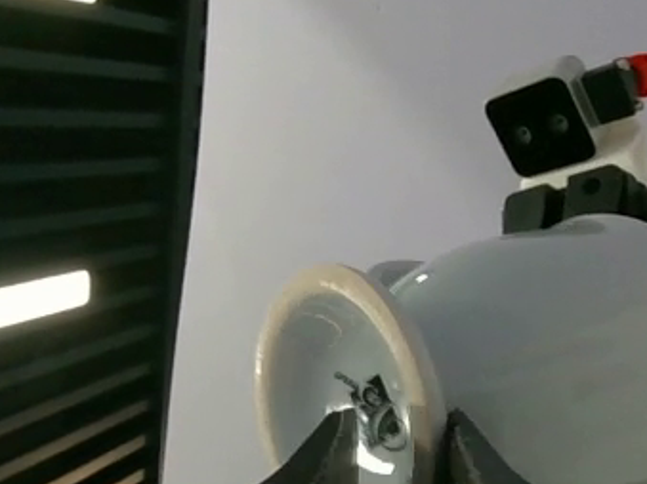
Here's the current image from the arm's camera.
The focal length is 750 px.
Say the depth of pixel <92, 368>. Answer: 3.083 m.
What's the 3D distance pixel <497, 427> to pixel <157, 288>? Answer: Around 3.184 m.
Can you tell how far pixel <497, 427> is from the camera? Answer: It's roughly 0.148 m from the lens.
